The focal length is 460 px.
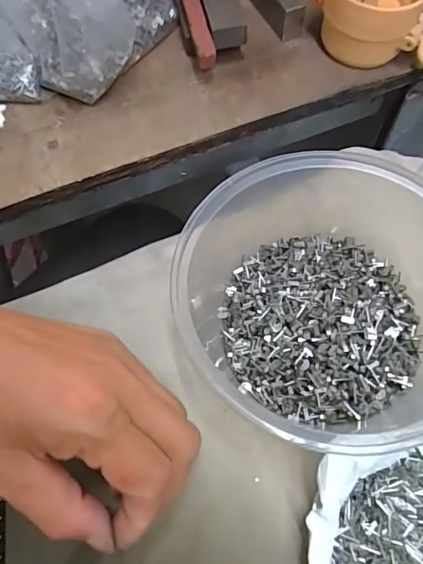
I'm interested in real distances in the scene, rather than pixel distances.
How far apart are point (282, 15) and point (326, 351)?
0.23 metres

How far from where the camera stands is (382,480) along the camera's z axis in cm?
22.8

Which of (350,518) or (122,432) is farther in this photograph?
(350,518)

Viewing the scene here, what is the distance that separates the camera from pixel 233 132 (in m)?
0.30

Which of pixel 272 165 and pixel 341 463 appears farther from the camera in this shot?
pixel 272 165

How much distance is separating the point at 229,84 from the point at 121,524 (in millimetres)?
269

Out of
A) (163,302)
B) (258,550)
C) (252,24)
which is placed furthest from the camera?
(252,24)

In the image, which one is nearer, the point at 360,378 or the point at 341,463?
the point at 341,463

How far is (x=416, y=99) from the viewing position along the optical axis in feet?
1.09

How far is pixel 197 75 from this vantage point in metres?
0.31

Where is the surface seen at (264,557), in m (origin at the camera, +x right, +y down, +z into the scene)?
(0.025, 0.128, 0.219)

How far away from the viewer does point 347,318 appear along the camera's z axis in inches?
9.21

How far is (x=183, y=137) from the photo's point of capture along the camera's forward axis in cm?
29.2

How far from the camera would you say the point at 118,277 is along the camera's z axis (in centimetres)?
28.8

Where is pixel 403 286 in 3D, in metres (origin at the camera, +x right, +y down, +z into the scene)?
(0.106, 0.002, 0.252)

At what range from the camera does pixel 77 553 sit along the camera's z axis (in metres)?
0.22

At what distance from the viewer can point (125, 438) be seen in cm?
17.3

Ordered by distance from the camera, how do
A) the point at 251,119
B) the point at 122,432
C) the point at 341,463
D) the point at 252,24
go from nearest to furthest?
the point at 122,432, the point at 341,463, the point at 251,119, the point at 252,24

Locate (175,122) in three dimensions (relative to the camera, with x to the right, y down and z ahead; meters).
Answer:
(-0.023, -0.106, 0.298)

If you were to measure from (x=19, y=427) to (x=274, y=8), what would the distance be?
1.001 feet

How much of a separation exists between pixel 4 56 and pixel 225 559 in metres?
0.33

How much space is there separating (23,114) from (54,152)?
0.138 feet

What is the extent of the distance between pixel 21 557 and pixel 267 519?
11.5cm
